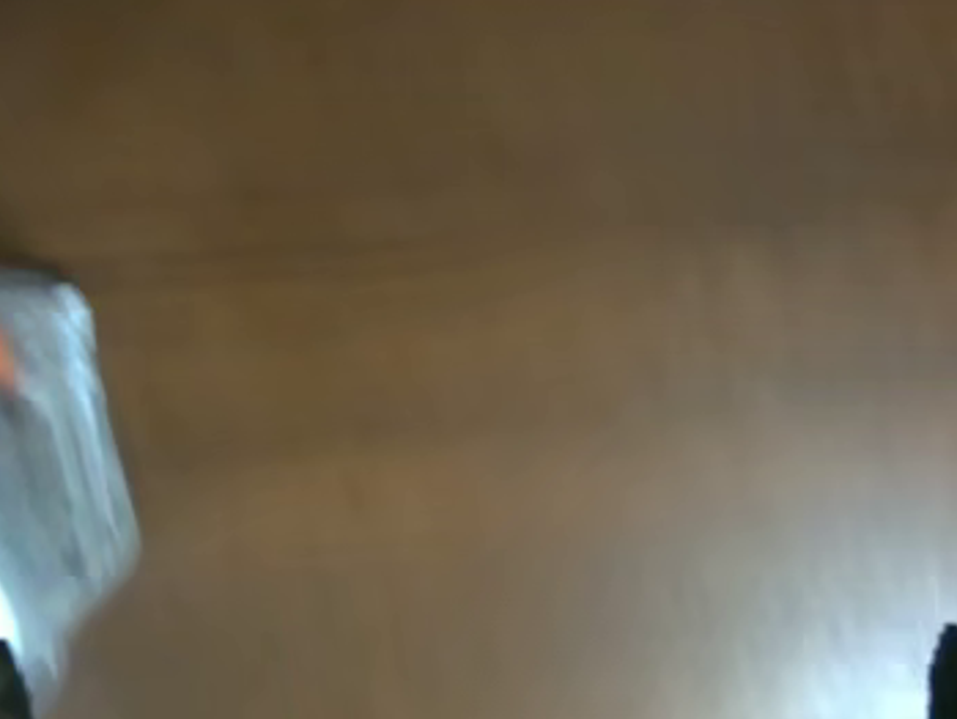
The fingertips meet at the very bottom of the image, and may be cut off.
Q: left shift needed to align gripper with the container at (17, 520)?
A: yes
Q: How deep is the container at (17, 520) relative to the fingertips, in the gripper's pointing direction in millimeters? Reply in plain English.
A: Around 130 millimetres to go.
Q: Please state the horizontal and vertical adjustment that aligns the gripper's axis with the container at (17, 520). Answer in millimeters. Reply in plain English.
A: Shift 117 millimetres to the left and 68 millimetres down.
